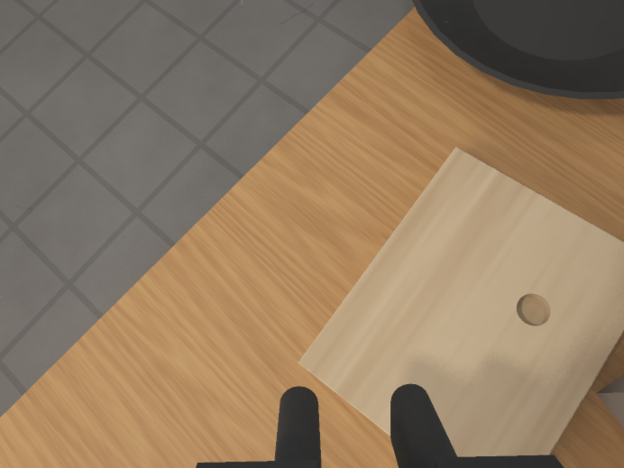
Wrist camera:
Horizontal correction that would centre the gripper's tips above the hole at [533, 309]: 0.070 meters
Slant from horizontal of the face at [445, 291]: 0 degrees
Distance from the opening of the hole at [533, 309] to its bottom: 0.007 meters
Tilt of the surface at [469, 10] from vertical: 61 degrees
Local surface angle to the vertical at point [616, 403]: 0 degrees
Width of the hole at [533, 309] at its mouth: 0.011 meters
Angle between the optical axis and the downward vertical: 19 degrees
